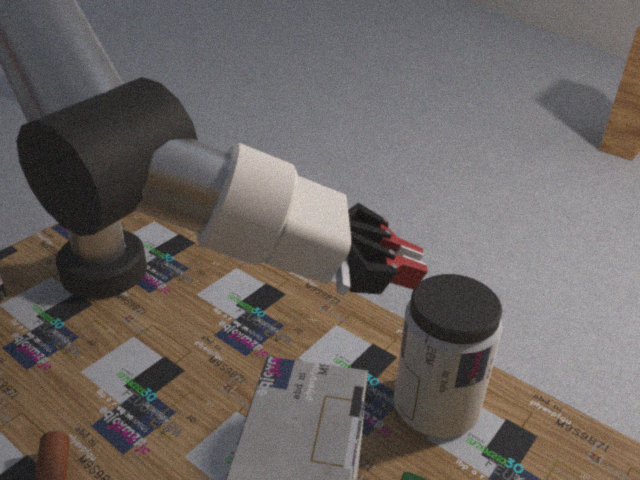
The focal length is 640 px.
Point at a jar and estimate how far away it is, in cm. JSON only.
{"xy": [447, 354], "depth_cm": 52.3}
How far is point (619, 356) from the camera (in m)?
1.633
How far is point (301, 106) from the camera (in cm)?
281.5
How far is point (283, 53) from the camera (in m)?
3.341
